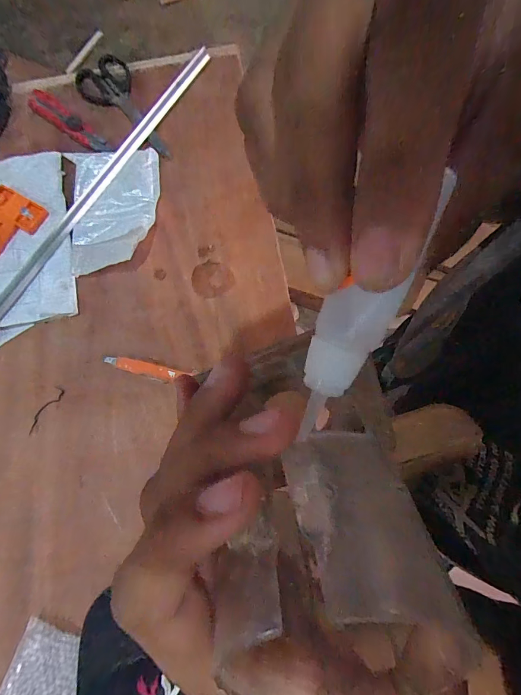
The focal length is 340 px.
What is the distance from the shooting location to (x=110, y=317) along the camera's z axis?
0.43 metres

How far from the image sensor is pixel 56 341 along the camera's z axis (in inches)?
16.46

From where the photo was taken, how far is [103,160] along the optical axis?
1.537 feet

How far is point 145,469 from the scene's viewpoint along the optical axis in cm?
38.4

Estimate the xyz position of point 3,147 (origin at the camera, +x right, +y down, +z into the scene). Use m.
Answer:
(-0.378, -0.290, 0.494)

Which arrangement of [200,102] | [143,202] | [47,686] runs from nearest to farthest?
[47,686], [143,202], [200,102]

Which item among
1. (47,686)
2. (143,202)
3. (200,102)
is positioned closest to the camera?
(47,686)

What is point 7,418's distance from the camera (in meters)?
0.39

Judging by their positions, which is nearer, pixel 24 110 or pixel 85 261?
pixel 85 261

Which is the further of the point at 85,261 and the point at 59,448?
the point at 85,261

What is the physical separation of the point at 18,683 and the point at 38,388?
0.31 meters

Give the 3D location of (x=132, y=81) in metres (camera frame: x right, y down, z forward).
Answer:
(-0.195, -0.393, 0.521)

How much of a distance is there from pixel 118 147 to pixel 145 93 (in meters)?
0.13

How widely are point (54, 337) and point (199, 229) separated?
23.5 cm

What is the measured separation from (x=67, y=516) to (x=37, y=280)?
0.29m

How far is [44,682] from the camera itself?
32.2 centimetres

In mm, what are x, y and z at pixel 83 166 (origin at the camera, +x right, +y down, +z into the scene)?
(-243, -243, 463)

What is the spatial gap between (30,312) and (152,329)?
155 mm

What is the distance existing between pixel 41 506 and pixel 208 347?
26.8 centimetres

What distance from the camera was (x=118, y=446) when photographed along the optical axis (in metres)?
0.39

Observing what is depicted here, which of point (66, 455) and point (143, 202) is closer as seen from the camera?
point (66, 455)

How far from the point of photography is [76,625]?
13.36 inches

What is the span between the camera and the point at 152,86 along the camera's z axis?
1.746 feet
